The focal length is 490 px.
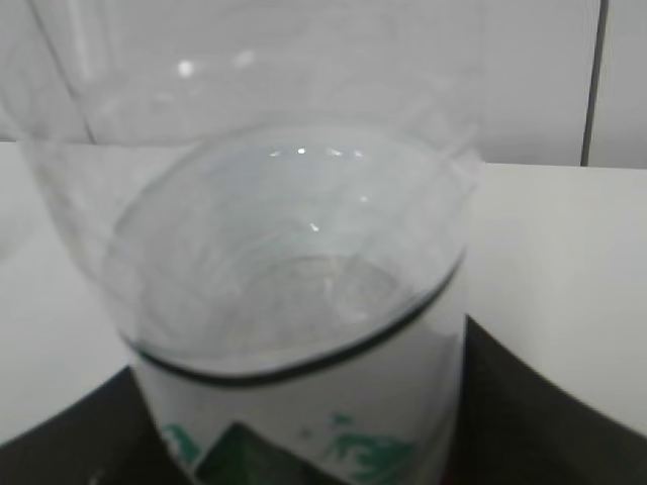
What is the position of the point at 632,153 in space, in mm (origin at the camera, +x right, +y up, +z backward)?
(185, 43, -302)

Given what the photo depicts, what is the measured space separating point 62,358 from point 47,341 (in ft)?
0.066

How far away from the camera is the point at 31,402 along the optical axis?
0.229 meters

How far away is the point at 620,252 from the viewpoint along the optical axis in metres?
0.237

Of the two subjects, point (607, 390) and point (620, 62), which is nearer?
point (607, 390)

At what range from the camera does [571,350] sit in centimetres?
19.9

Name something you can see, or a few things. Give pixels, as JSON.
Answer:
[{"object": "bottle", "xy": [303, 303]}]

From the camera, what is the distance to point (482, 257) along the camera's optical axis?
252 millimetres

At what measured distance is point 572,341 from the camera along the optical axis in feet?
0.665

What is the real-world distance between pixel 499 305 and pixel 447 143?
136 millimetres

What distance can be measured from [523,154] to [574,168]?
0.036 m

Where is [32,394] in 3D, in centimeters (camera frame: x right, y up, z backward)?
(-13.6, -7.9, -23.3)

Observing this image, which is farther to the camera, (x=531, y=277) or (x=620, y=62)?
(x=620, y=62)

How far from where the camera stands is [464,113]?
320 millimetres

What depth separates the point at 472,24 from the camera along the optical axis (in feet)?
0.952

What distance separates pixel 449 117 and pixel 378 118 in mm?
45

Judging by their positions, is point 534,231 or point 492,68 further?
point 492,68

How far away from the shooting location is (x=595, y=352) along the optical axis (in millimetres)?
196
